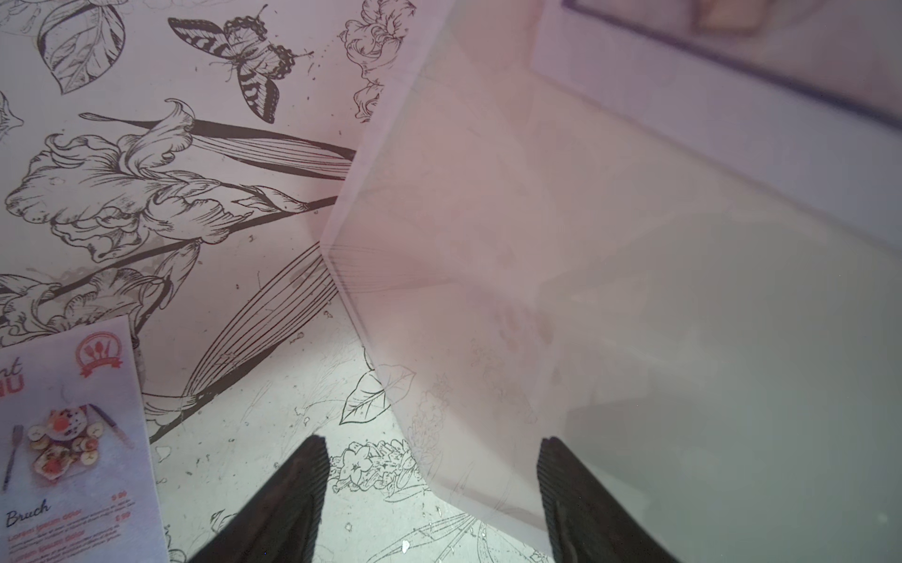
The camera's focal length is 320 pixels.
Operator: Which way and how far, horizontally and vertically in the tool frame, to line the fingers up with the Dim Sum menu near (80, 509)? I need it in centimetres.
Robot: 18 left, then 9 down
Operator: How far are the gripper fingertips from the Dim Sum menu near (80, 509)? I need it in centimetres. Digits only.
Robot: 20
